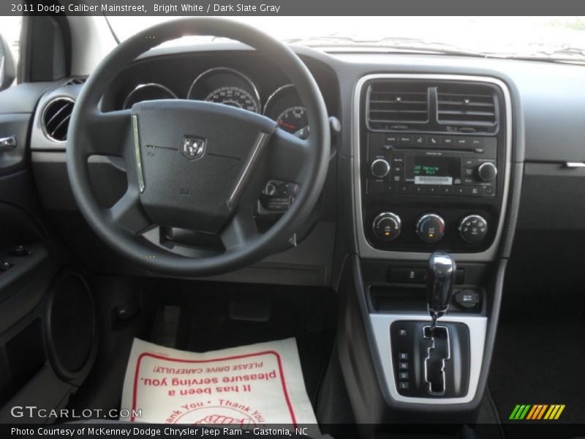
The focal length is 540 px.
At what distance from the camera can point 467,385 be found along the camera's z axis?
4.06 feet

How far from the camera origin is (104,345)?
1.70 metres

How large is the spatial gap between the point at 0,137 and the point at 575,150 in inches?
57.0

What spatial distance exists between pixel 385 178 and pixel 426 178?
0.10 m

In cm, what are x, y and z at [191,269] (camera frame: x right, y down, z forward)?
(-19, 9, 100)

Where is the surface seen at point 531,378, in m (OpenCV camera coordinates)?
(0.78, 0.52, 1.78)

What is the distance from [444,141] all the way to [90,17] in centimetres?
112

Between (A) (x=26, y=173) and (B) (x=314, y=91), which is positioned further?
(A) (x=26, y=173)

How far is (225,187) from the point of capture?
3.38ft

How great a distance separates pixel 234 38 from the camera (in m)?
1.01

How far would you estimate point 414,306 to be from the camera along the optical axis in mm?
1367

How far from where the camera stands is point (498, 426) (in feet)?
5.19

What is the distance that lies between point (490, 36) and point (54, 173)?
1272 mm

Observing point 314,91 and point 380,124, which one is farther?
point 380,124

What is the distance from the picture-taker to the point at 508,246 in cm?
134

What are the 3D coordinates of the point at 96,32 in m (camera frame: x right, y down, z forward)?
(-0.60, -0.57, 1.66)

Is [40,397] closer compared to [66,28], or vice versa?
[40,397]

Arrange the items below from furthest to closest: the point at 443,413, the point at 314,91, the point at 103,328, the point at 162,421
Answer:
the point at 103,328
the point at 162,421
the point at 443,413
the point at 314,91

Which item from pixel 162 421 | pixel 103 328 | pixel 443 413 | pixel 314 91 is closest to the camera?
pixel 314 91

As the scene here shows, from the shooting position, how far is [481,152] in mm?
1287

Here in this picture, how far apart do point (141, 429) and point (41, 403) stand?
554 mm

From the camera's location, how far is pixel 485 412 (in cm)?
162

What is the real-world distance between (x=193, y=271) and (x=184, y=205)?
0.44ft
